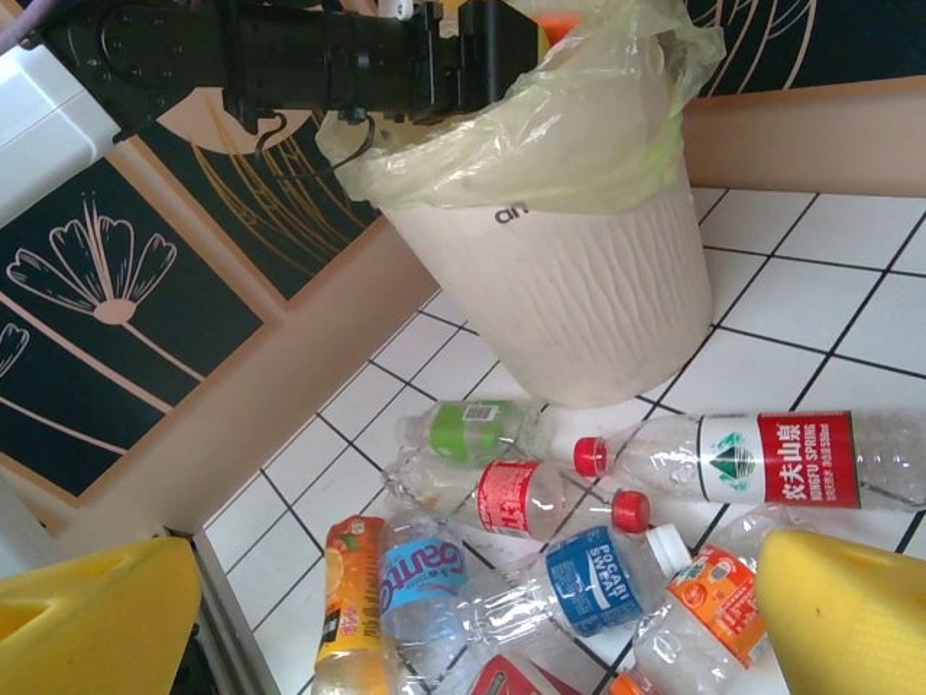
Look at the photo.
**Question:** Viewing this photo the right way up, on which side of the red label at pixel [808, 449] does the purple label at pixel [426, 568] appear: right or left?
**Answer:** left

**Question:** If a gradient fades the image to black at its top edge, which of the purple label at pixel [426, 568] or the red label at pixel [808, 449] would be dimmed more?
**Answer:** the red label

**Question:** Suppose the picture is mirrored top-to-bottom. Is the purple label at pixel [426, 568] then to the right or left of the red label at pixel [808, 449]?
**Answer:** left

